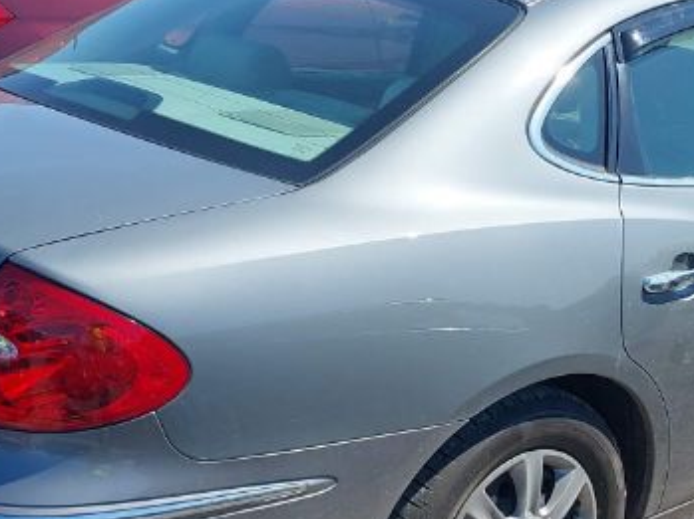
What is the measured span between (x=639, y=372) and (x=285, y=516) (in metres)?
0.98

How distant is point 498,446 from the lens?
3138 mm

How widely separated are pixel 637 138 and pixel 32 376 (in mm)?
1573

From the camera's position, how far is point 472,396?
120 inches

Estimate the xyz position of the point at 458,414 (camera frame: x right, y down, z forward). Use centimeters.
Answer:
(23, 32, 304)

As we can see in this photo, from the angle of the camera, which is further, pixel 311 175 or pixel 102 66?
pixel 102 66

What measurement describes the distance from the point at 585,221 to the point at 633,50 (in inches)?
21.7

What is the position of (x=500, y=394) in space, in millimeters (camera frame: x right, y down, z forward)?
(319, 282, 3108)

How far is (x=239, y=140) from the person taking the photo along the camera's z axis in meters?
3.29

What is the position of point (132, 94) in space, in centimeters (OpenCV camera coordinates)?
(-50, -39, 363)

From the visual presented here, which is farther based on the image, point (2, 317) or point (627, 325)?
point (627, 325)

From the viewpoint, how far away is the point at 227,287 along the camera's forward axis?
110 inches

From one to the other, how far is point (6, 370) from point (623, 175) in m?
1.49

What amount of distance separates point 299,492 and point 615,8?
1.49 m

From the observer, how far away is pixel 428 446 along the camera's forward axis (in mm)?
3015

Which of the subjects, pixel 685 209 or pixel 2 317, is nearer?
pixel 2 317

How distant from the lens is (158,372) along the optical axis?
2.71m

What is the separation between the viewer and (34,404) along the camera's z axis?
272 cm

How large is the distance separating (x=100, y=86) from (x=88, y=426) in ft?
4.12

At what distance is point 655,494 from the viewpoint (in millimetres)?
3628

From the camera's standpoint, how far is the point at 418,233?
3.03 m
